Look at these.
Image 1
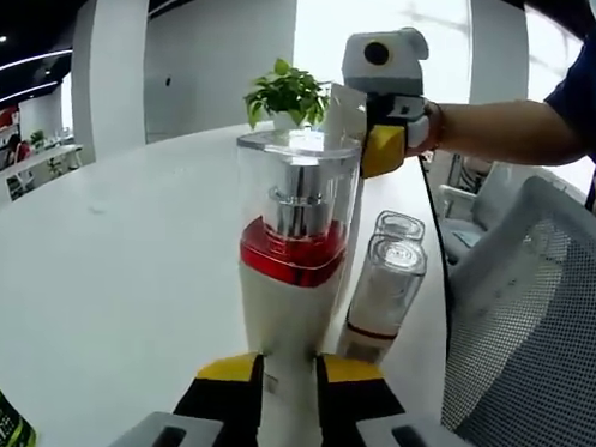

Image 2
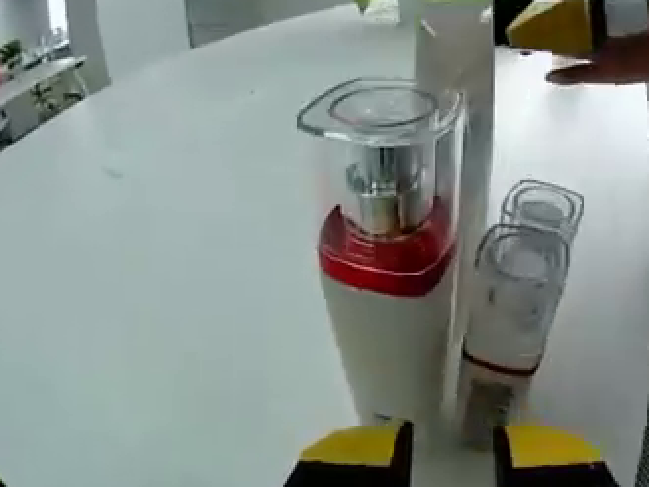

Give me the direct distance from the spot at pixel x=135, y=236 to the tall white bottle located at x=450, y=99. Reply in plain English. They're about 350 mm apart.
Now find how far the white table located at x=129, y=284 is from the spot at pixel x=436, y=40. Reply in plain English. The distance is about 307 mm.
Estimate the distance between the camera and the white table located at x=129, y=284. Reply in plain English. Maybe 324 mm.
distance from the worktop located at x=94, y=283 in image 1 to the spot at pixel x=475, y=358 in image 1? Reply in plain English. Best guess: 400 mm.
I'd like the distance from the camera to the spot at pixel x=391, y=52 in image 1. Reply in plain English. I'd say 174 mm.
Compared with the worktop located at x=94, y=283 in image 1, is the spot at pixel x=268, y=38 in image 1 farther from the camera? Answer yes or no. yes
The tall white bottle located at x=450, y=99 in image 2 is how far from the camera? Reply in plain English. Depth: 105 mm.
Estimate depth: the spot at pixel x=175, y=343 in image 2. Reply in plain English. 269 mm or so.
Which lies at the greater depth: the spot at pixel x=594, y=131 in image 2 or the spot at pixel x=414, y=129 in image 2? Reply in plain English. That would be the spot at pixel x=594, y=131 in image 2.
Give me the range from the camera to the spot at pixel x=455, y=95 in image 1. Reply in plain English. Roughly 1758 mm from the viewpoint.
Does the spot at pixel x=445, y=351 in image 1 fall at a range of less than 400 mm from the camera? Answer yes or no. yes
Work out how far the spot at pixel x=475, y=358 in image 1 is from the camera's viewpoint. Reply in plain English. Somewhere near 153 mm.
